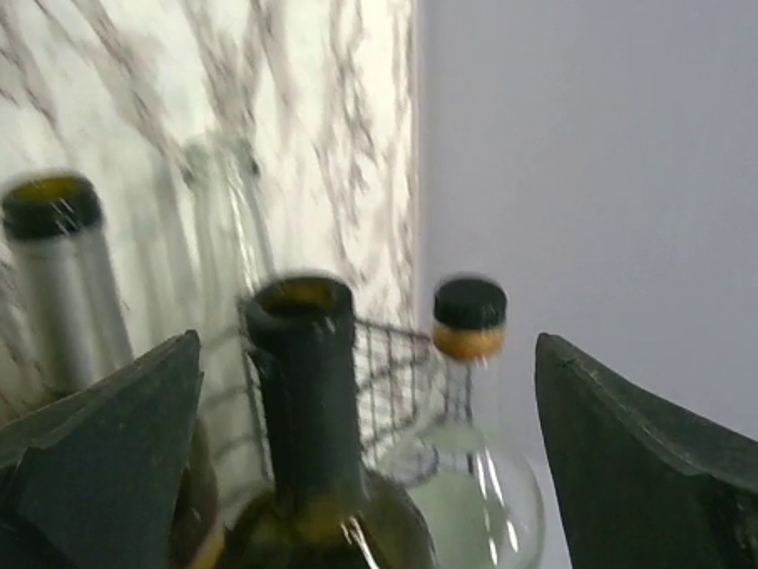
1. As a shutter curtain closes across the frame starting from the left, which is hidden last, the wine bottle @ x=327, y=566 or the black cap @ x=467, y=303?
The black cap
2. If you rotated this photo by 180 degrees, would the wine bottle @ x=327, y=566 be the lower of the two, compared with the black cap @ x=467, y=303?
No
